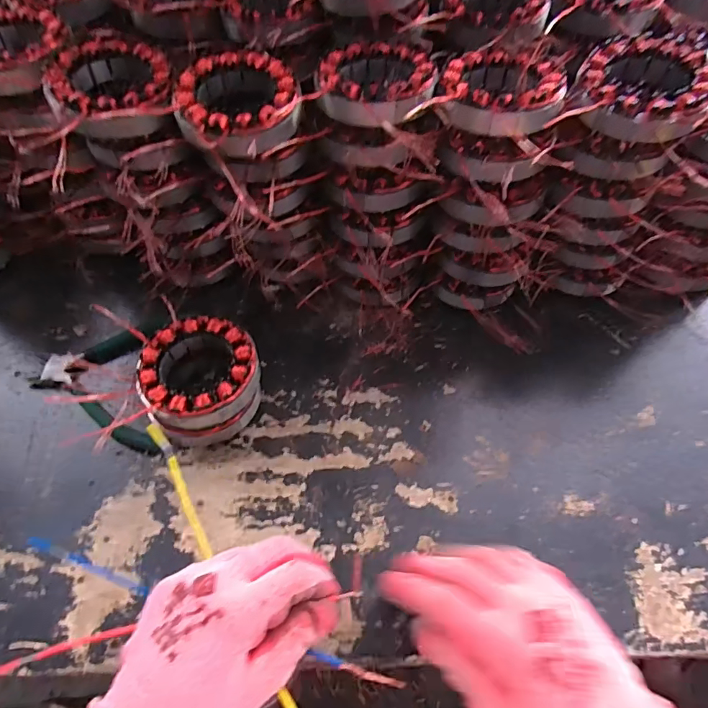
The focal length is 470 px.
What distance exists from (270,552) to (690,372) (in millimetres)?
380

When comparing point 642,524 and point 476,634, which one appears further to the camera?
point 642,524

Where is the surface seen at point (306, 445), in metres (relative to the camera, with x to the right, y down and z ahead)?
(-0.038, 0.074, 0.378)

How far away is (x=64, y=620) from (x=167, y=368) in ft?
0.583

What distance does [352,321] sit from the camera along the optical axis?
44.4 cm

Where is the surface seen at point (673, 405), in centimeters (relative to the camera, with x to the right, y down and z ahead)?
(26.3, 4.2, 39.0)

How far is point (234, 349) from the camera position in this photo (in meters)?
0.355

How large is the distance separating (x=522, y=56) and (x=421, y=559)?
1.188ft

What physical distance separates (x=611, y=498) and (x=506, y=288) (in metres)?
0.190

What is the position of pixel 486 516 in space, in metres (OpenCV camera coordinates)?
(0.097, 0.119, 0.344)

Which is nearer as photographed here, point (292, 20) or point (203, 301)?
point (292, 20)

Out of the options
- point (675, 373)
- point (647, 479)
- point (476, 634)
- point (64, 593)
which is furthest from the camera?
point (675, 373)

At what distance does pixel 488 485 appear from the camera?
0.358 meters

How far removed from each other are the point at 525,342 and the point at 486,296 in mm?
53

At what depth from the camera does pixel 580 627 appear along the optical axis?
23.7 cm

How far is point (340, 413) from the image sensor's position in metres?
0.394

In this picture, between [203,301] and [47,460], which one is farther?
[203,301]

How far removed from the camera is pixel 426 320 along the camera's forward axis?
0.448 m

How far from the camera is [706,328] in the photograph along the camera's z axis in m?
0.434

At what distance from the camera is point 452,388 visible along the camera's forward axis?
0.405 meters

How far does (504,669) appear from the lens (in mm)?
229

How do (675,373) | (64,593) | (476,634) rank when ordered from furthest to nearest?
(675,373), (64,593), (476,634)

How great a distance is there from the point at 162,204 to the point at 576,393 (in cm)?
37.8
